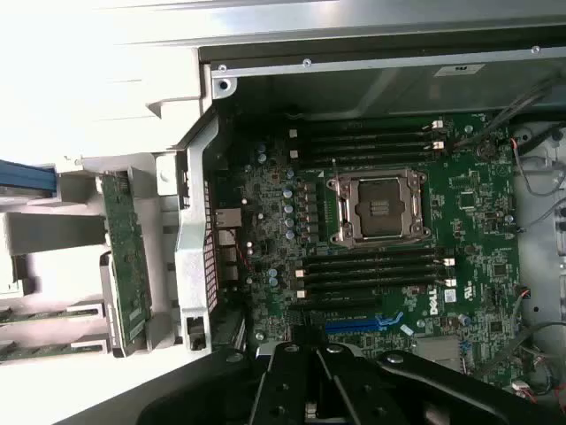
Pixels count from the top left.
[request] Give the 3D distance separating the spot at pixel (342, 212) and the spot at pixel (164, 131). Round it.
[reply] 20 cm
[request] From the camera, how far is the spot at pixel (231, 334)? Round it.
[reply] 27 cm
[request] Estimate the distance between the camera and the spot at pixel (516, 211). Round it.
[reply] 36 cm
